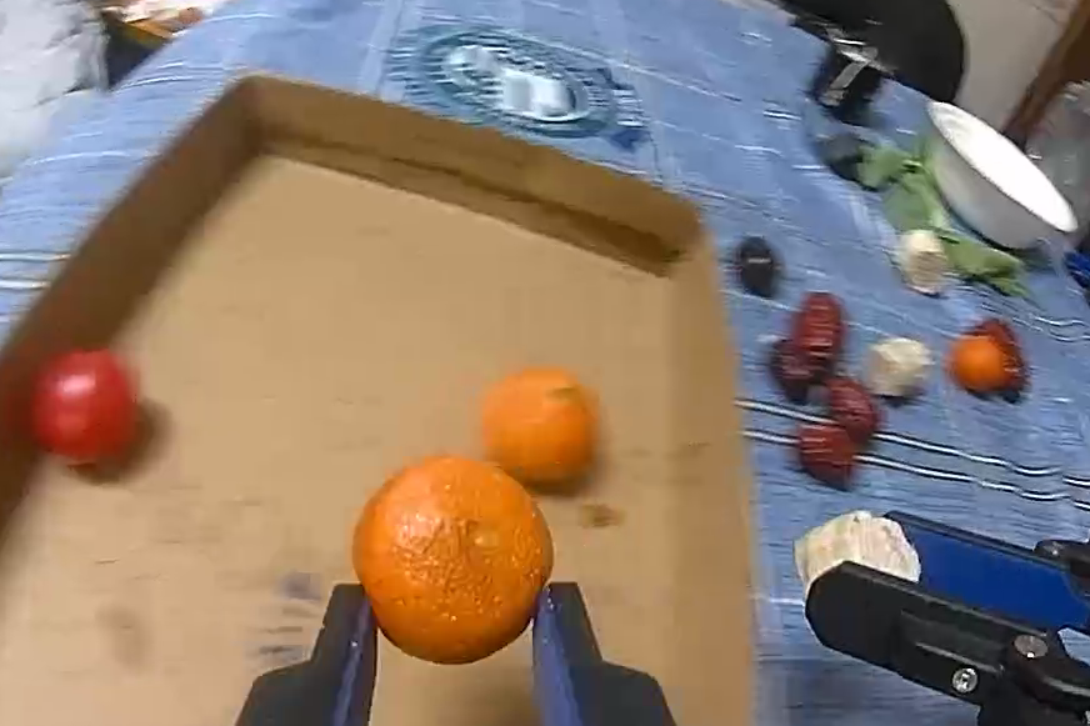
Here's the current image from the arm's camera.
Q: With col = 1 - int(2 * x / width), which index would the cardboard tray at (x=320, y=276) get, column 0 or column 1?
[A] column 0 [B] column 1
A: [B]
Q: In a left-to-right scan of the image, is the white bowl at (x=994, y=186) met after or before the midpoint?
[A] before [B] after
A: [B]
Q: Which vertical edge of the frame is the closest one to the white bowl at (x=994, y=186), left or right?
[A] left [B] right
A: [B]
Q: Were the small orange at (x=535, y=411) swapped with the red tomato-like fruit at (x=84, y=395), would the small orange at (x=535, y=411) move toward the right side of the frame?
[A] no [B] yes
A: [A]
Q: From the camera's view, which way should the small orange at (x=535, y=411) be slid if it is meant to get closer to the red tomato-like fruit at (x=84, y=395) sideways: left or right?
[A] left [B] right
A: [A]
